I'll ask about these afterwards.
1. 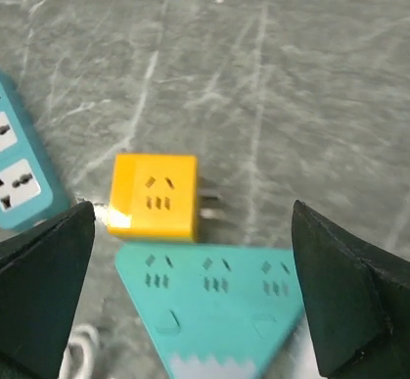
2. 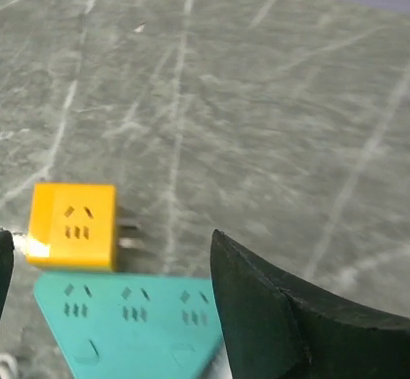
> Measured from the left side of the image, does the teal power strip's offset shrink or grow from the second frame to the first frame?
Grow
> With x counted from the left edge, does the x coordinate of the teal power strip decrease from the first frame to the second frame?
Yes
